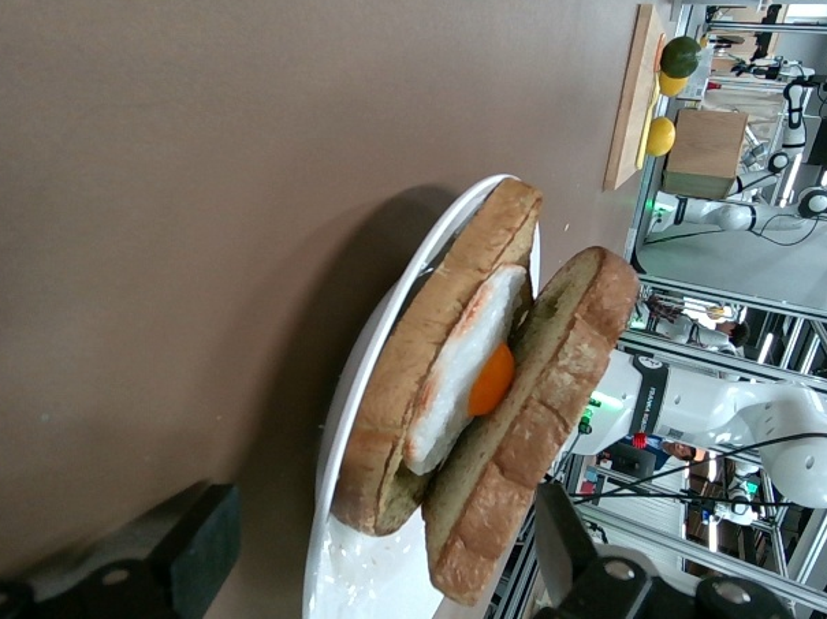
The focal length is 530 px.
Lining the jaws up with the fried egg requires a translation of 3 centimeters right and 3 centimeters up.
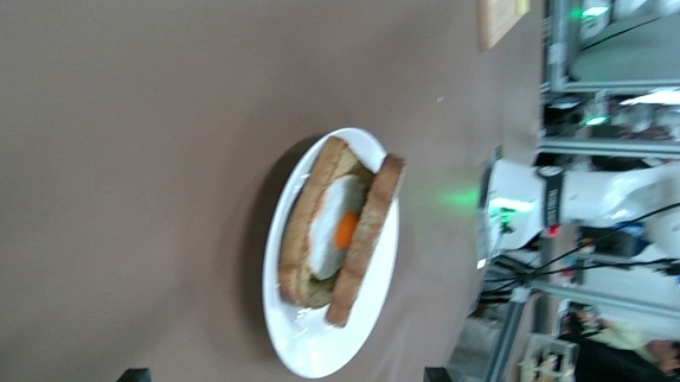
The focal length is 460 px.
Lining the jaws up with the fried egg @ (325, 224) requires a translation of 2 centimeters right and 3 centimeters up.
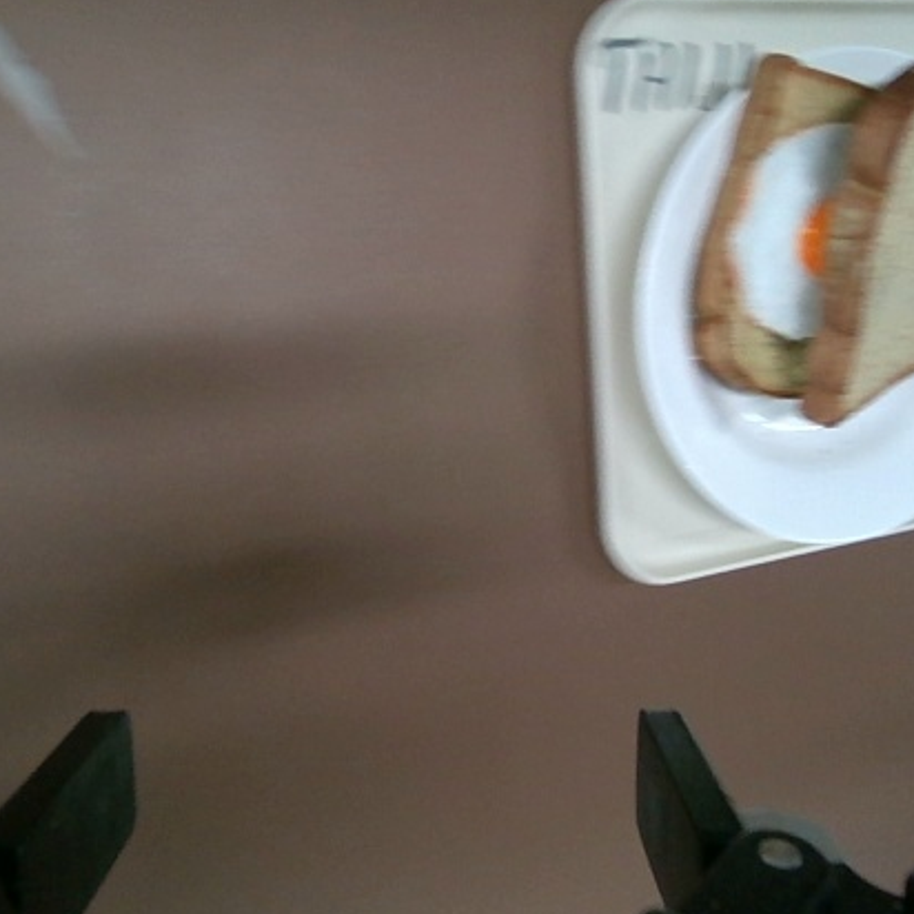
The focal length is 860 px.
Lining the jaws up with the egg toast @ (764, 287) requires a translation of 15 centimeters right and 9 centimeters up.
